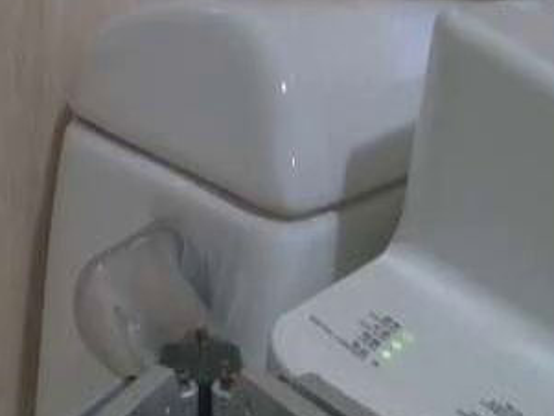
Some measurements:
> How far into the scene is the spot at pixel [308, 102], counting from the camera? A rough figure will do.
26 centimetres.
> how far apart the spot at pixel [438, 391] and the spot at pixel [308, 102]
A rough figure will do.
11 centimetres.
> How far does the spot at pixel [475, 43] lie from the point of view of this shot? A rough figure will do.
23 centimetres.
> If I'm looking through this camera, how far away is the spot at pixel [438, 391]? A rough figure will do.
19 centimetres.
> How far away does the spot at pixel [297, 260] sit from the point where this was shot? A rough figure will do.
26 centimetres.
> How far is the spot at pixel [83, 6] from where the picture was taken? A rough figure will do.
36 centimetres.
